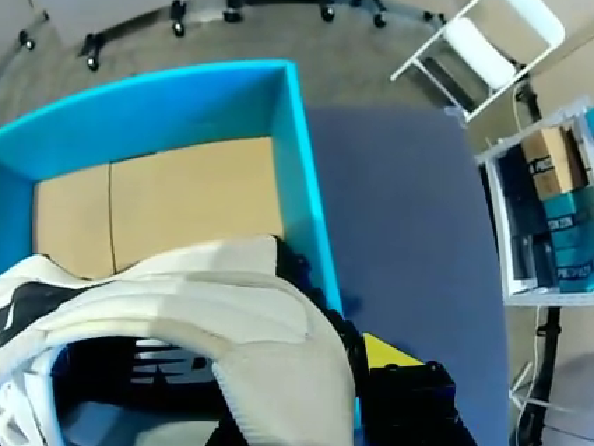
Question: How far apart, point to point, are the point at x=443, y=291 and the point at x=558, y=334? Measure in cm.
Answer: Roughly 163.4 cm.

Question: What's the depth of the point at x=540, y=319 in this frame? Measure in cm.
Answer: Roughly 125.9 cm.

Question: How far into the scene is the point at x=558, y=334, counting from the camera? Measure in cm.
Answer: Roughly 113.2 cm.

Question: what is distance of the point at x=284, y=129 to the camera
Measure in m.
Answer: Roughly 0.257 m.

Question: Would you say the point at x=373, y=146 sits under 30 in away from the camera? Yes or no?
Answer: Yes.

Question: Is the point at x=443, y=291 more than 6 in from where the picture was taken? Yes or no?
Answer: Yes.

